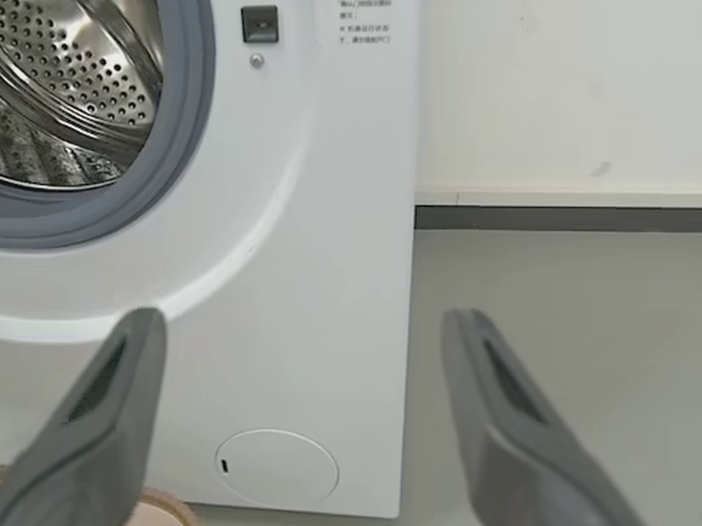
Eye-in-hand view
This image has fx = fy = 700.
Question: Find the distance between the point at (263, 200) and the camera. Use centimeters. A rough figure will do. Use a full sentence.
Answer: From the lens, the point at (263, 200) is about 49 cm away.

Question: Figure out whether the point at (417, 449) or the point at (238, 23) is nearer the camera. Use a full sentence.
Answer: Of the point at (238, 23) and the point at (417, 449), the lower depth value goes to the point at (238, 23).

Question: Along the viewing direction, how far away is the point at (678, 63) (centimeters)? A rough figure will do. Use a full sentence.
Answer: The point at (678, 63) is at a depth of 101 cm.

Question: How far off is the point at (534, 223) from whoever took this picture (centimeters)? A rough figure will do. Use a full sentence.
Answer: The depth of the point at (534, 223) is 115 cm.

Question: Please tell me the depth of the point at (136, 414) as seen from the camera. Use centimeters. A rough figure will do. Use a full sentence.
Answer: The point at (136, 414) has a depth from the camera of 9 cm.

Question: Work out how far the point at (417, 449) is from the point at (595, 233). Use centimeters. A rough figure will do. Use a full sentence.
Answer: The distance from the point at (417, 449) to the point at (595, 233) is 55 cm.

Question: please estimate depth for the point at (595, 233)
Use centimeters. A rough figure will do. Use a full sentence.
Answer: The point at (595, 233) lies at roughly 115 cm from the camera.

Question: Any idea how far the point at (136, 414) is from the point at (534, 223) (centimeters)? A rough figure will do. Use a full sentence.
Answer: The point at (136, 414) and the point at (534, 223) sit about 111 cm from each other.

